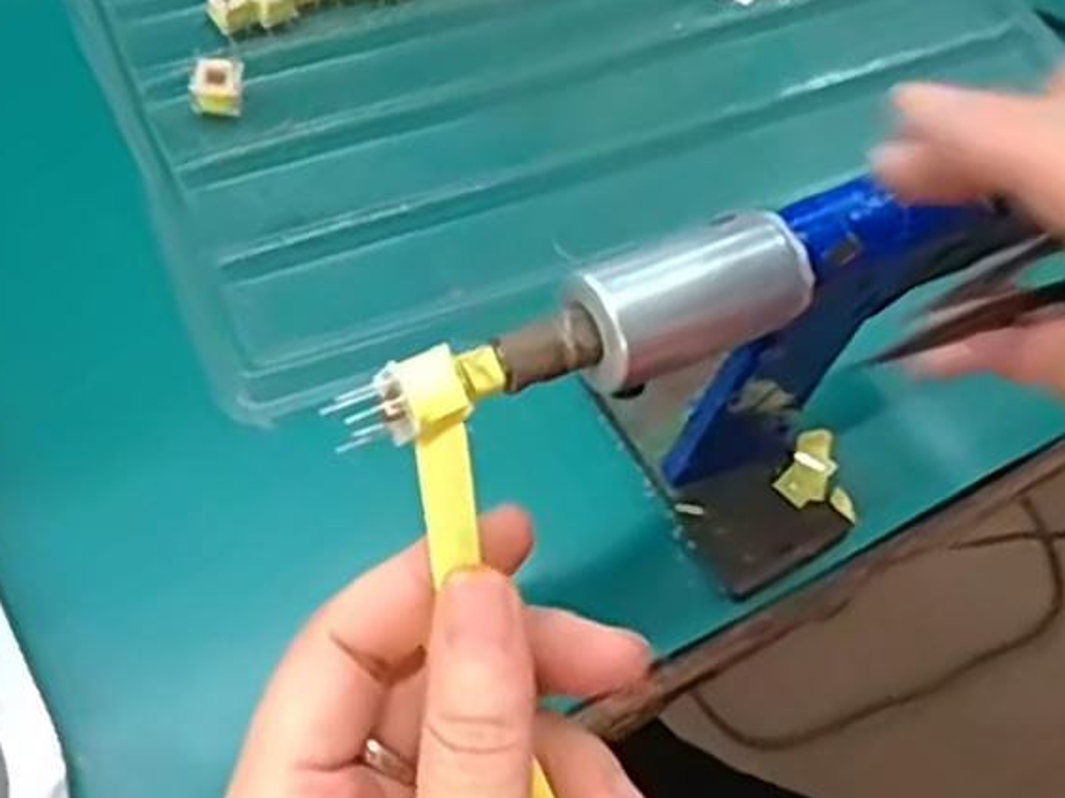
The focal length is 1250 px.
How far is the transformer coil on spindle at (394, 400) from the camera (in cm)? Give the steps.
Edges: (342, 446), (503, 366)
Physical span ≈ 3.2 cm
Span in the image = √((503 - 342)² + (446 - 366)²) = 180 px
Distance from the camera = focal length × physical span / span in the image = 1250 × 3.2 / 180 = 22.2 cm
